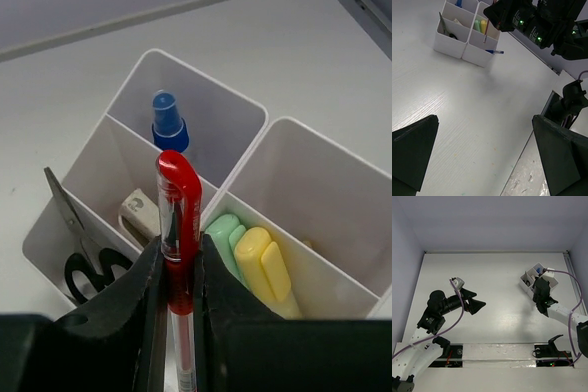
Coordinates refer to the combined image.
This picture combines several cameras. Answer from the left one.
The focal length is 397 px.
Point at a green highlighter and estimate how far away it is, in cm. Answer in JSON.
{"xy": [225, 232], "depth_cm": 21.8}
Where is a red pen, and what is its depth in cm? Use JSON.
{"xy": [178, 202], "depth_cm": 10.8}
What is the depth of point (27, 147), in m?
0.39
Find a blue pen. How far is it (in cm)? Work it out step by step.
Location: (170, 122)
Edge pixels: (152, 124), (183, 119)
Span in the image = √((183 - 152)² + (124 - 119)²) = 31 px
Physical span ≈ 1.9 cm
Depth = focal length × physical span / span in the image = 397 × 1.9 / 31 = 24.3 cm
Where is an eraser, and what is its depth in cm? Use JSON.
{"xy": [138, 214], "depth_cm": 25.1}
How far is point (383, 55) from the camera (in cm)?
42.2
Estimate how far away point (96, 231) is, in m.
0.26
